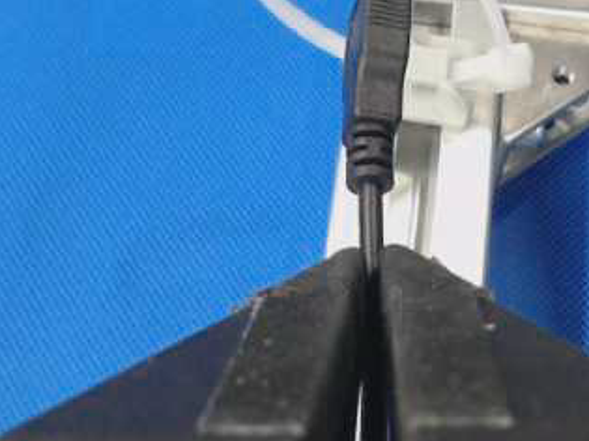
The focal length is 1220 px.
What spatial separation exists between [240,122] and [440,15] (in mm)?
57

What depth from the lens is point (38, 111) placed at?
27.1 cm

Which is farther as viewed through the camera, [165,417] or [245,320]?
[245,320]

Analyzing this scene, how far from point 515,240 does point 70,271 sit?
0.299ft

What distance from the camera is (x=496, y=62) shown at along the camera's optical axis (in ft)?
0.730

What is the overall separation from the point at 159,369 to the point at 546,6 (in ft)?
0.536

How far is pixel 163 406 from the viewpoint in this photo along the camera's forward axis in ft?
0.293

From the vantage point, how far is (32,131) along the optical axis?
0.880 ft

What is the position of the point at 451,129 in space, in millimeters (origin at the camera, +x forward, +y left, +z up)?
(226, -29, 17)

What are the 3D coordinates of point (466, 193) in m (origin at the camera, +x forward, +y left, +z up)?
(0.221, -0.031, 0.005)

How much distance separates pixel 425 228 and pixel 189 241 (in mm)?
56

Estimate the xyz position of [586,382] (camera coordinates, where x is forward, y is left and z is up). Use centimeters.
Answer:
(9.4, -2.3, -1.3)

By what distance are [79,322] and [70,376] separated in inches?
0.45

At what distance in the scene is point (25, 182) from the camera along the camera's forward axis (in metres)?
0.262

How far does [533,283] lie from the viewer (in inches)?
9.52

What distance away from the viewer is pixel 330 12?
0.281 meters

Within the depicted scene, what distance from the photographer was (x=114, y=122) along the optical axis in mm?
268

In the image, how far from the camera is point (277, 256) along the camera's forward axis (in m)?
0.251

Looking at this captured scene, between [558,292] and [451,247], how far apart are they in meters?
0.036
